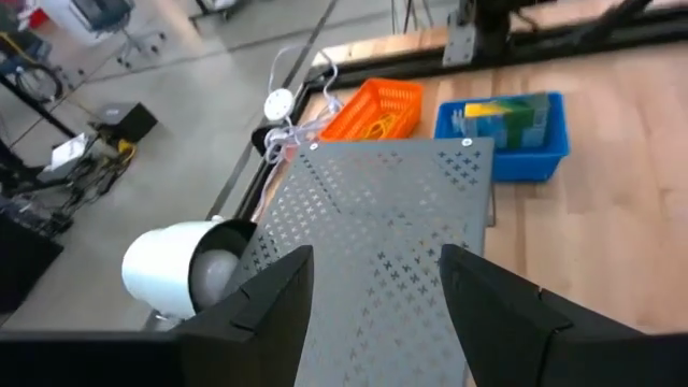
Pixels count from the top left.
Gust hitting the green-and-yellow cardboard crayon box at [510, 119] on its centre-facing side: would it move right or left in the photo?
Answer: right
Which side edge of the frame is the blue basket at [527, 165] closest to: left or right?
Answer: right
